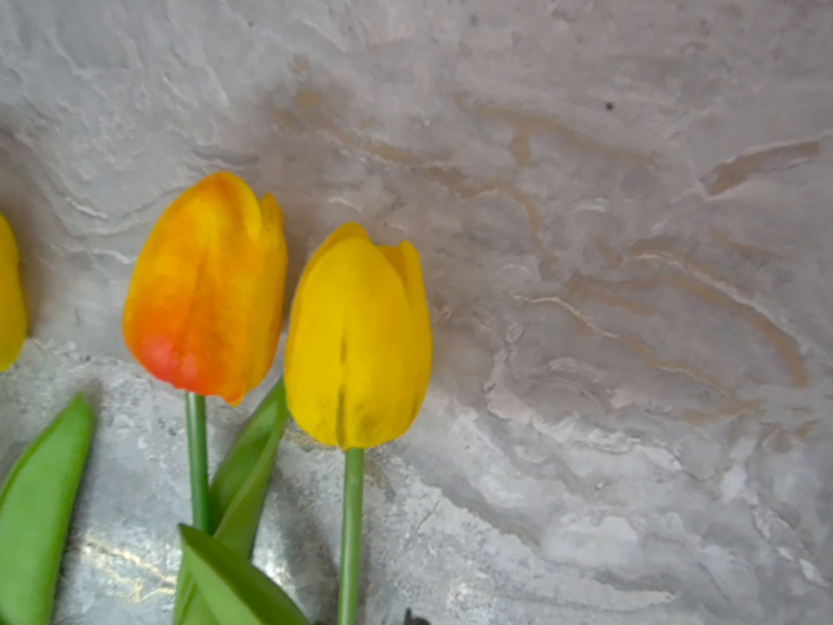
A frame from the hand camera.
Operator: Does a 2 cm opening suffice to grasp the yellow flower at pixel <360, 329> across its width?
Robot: no
